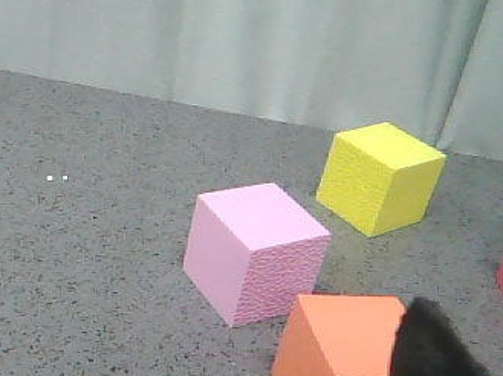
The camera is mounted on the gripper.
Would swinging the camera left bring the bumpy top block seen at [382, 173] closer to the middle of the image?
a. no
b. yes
a
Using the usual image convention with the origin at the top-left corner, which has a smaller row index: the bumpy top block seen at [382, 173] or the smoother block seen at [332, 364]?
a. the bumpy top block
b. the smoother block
a
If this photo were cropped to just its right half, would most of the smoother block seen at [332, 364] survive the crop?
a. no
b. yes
b
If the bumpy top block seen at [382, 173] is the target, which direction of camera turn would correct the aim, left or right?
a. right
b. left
a
